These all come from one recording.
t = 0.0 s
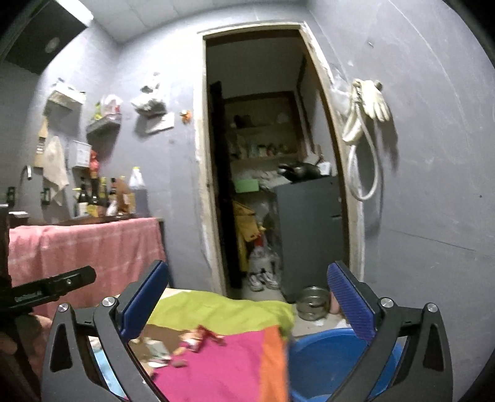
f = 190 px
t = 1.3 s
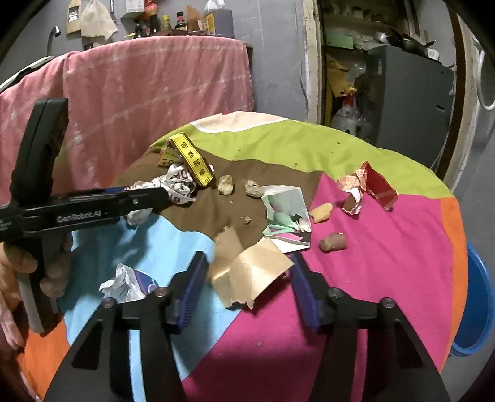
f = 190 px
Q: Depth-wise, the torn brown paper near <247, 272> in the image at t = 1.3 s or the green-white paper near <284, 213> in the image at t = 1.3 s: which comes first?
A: The torn brown paper.
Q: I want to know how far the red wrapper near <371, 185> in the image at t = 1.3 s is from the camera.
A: About 16.5 centimeters.
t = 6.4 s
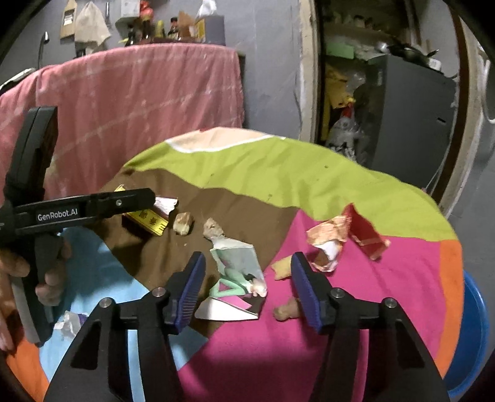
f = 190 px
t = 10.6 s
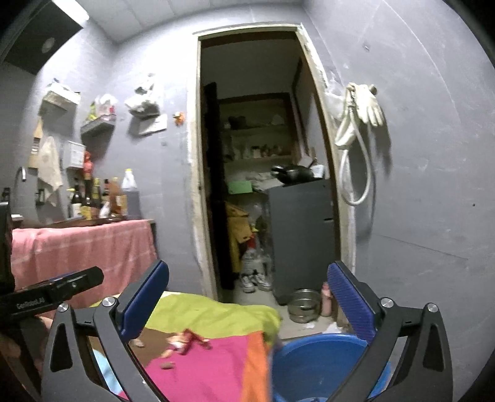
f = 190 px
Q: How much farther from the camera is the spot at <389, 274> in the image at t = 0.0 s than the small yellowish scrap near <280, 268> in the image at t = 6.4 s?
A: 51.8 centimeters.
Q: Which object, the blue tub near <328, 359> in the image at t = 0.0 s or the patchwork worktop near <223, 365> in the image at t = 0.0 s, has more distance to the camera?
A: The blue tub.
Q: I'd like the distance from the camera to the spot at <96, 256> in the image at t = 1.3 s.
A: About 15.0 centimeters.
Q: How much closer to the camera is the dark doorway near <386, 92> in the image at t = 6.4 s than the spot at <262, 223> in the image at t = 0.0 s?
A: 128.4 centimeters.
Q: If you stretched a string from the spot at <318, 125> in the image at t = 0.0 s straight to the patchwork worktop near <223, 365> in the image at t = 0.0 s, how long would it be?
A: About 182.5 centimeters.
